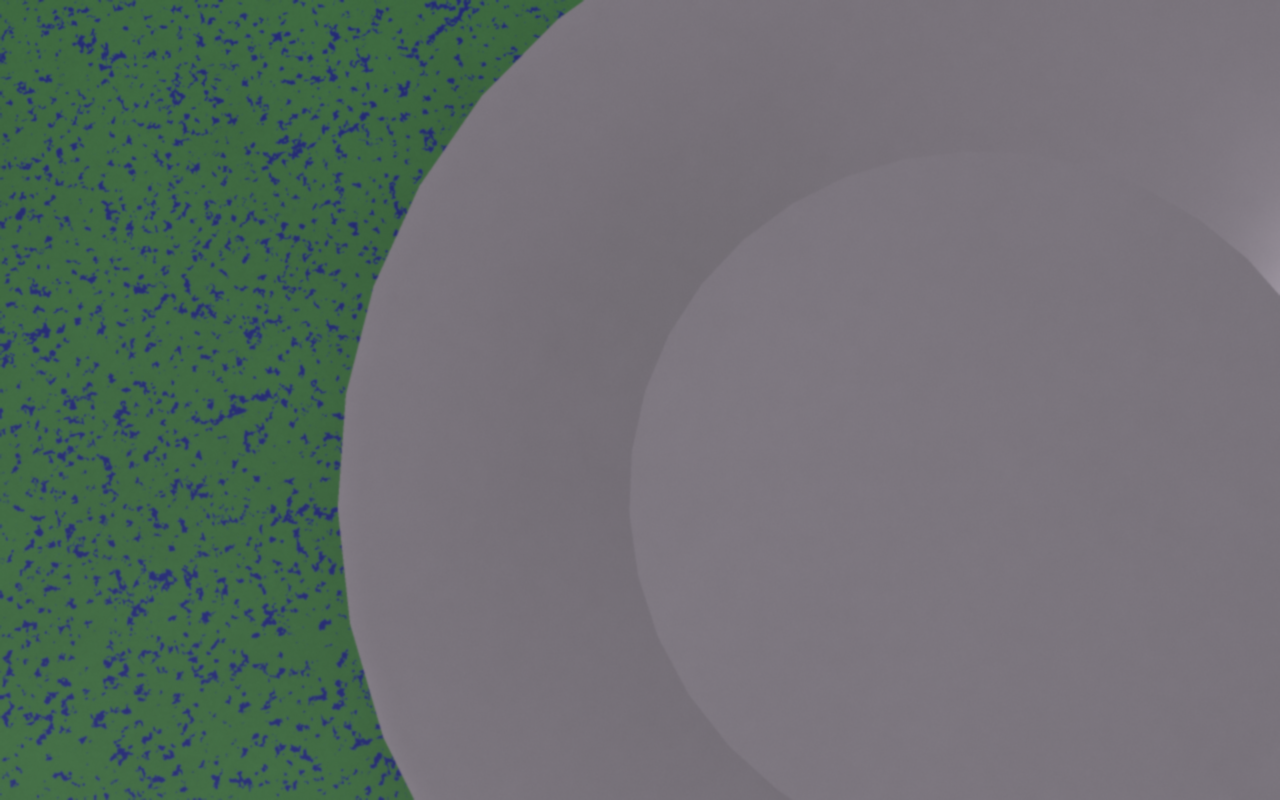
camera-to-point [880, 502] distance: 0.33 m
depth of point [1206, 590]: 0.32 m
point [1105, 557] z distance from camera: 0.32 m
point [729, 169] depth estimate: 0.33 m
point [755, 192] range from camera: 0.34 m
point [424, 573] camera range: 0.31 m
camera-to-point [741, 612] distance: 0.32 m
